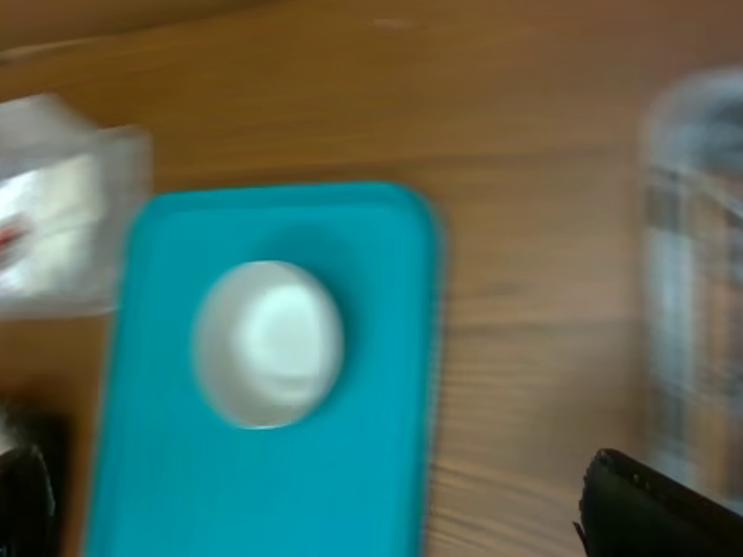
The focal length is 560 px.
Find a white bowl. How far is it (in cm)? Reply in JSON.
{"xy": [268, 340], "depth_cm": 45.2}
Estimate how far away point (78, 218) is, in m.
0.562
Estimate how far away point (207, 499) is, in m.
0.461
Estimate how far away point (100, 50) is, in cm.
62.8
